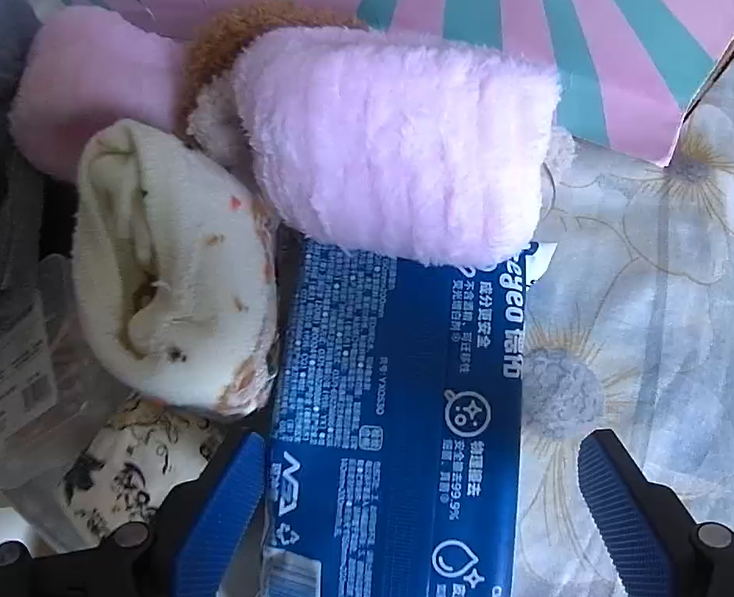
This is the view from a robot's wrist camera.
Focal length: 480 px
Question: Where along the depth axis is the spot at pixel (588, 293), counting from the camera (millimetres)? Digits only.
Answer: 153

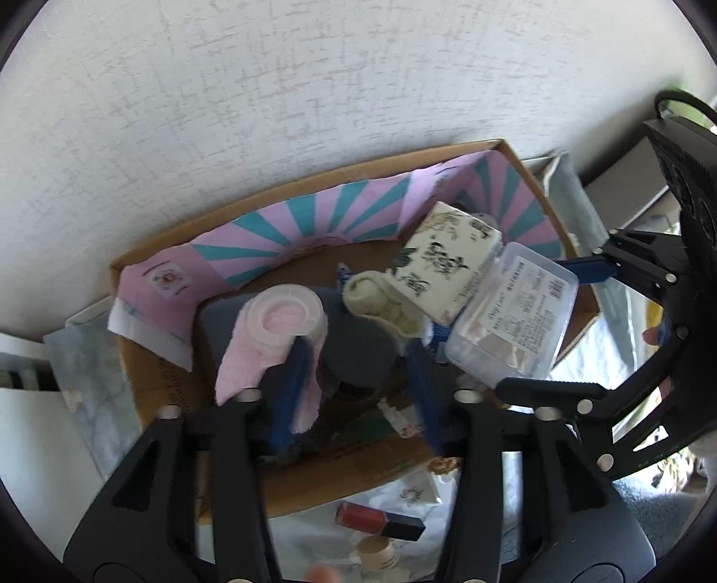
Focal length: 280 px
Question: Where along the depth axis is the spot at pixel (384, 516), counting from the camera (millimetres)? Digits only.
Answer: 183

